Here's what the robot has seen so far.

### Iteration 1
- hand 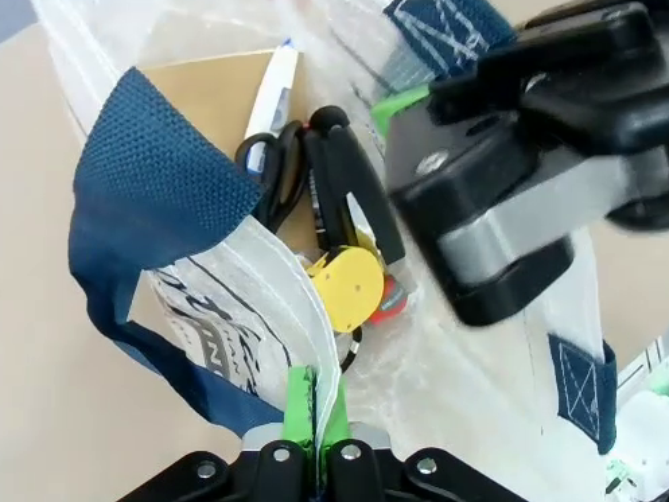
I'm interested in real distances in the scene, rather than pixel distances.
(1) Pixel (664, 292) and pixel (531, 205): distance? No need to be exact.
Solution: around 59 centimeters
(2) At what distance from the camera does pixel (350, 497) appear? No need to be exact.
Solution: around 9 centimeters
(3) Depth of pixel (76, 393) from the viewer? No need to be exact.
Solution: around 37 centimeters
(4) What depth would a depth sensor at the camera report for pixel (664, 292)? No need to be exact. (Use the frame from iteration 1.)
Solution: around 51 centimeters
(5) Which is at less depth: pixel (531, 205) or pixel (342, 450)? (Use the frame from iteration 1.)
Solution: pixel (531, 205)

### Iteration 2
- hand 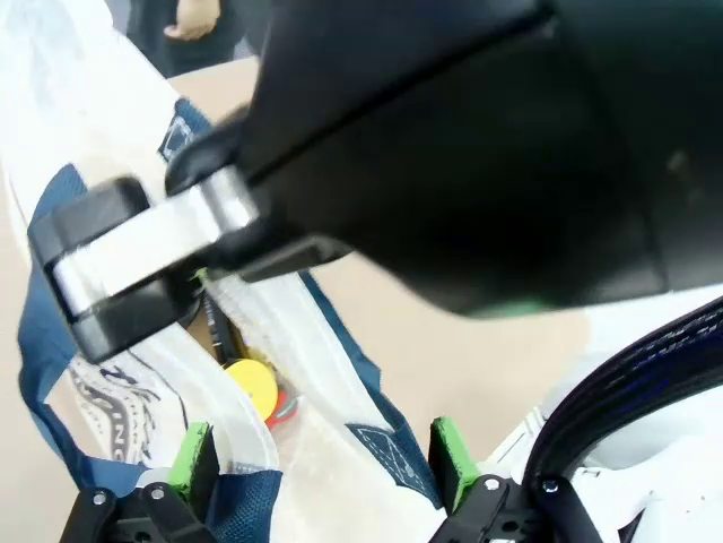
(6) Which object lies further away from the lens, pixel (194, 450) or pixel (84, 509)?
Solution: pixel (194, 450)
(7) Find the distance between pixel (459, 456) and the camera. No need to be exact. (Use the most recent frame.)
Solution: around 11 centimeters
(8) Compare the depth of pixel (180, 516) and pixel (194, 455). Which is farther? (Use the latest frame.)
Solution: pixel (194, 455)
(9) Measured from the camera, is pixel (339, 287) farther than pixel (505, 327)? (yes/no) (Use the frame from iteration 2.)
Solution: no
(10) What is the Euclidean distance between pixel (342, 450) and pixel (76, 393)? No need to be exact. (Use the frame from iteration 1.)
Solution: around 35 centimeters
